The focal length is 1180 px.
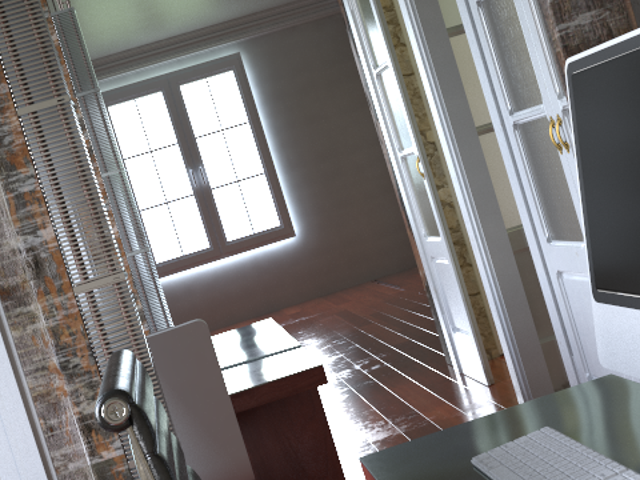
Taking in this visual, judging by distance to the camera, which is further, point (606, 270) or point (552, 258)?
point (552, 258)

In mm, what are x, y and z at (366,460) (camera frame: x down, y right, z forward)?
(334, 69, 1785)

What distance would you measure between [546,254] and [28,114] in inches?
83.6

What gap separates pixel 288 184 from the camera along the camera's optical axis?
12.3m

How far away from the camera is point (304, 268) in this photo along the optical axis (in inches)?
487

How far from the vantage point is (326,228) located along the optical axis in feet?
40.7

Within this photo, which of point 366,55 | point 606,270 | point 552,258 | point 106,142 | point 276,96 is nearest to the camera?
point 606,270

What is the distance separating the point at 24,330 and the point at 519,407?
3.87 feet

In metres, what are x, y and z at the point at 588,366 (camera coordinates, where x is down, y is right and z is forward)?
(0.43, 0.92, 4.05)

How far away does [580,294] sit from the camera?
389 centimetres

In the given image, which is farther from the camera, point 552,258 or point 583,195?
point 552,258

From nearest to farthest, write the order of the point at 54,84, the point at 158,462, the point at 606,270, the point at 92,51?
the point at 158,462, the point at 606,270, the point at 54,84, the point at 92,51

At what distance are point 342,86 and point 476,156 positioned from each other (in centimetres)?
763

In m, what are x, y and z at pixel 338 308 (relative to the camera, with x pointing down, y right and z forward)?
(0.63, 0.16, 10.75)

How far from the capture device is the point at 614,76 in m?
1.43

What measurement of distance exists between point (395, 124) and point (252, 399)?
2815 millimetres

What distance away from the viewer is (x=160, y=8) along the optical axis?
1028 centimetres

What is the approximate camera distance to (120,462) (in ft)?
8.41

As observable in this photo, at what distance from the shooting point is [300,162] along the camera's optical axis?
1235 cm

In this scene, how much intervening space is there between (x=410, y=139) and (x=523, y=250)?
3.06 ft

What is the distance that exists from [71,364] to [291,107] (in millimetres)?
9928

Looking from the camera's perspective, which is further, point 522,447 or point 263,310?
point 263,310

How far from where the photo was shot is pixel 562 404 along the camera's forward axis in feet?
5.79
